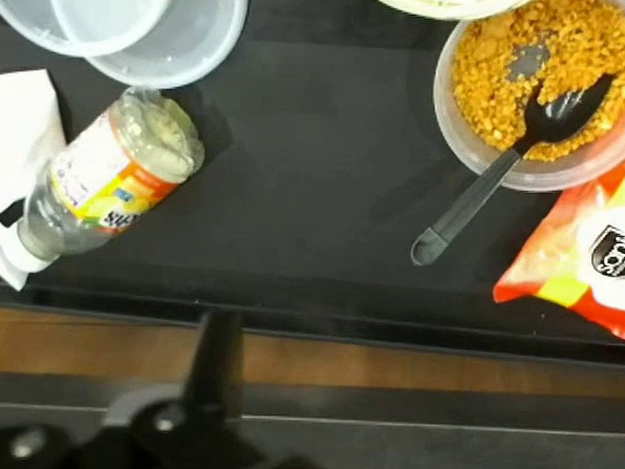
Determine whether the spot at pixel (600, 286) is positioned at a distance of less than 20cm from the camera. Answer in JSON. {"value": false}
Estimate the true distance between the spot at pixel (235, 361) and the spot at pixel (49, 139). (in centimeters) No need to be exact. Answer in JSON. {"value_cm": 40}
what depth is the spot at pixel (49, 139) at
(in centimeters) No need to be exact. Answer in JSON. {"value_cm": 50}
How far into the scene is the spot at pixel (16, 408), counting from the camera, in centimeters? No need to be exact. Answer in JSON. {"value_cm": 57}
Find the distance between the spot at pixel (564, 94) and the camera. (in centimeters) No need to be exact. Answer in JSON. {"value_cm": 43}
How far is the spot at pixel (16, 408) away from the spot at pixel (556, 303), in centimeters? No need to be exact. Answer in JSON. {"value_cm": 39}
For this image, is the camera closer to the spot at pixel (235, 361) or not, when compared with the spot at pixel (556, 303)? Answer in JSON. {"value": true}
